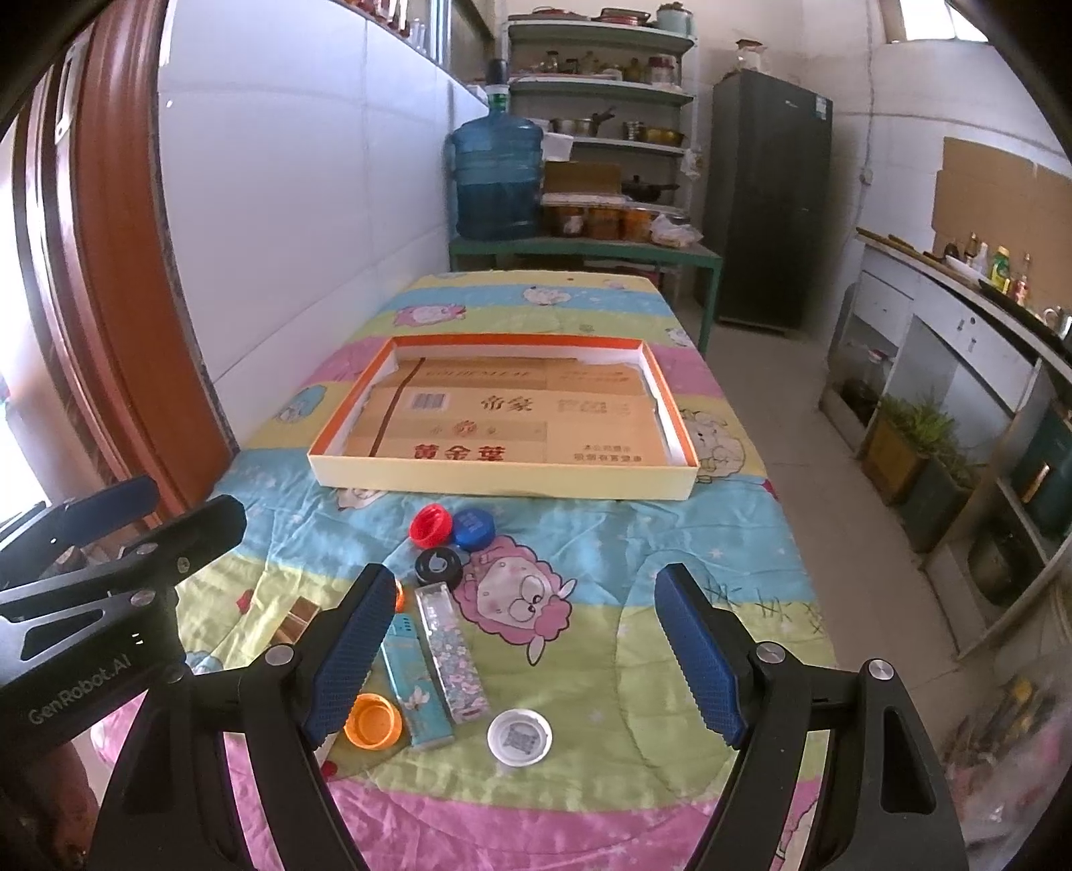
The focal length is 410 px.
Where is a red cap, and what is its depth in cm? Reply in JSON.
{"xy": [429, 530], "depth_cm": 27.5}
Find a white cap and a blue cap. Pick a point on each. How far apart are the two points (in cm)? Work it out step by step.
White cap: at (519, 736), depth ≈ 17.3 cm
Blue cap: at (474, 527), depth ≈ 26.8 cm
Gap in the image plane ≈ 9.9 cm
Depth gap = 26.8 − 17.3 = 9.5 cm
Straight-line distance = √(gap in the image plane² + depth gap²) = √(9.9² + 9.5²) = 13.7 cm
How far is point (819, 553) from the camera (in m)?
0.860
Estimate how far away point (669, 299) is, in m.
2.132
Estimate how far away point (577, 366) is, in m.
0.460
